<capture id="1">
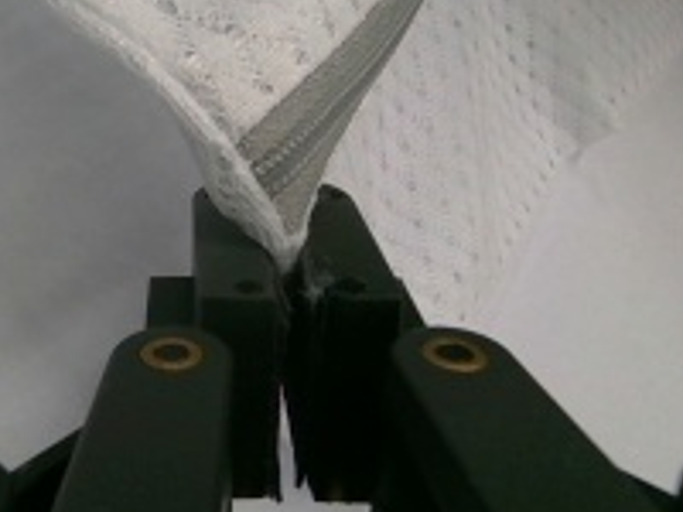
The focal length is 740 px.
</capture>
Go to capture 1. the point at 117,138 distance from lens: 12.2 centimeters
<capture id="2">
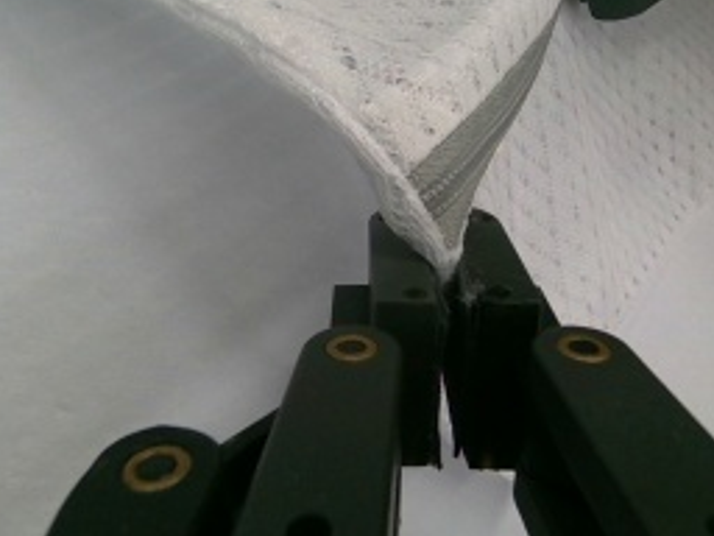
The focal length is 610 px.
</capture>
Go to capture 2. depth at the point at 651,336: 16.1 centimeters
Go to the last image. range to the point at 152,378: 10.6 centimeters
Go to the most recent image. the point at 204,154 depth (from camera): 11.9 centimeters
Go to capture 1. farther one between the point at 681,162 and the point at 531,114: the point at 681,162
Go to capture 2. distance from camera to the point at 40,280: 10.2 centimeters
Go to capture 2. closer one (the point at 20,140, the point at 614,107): the point at 20,140
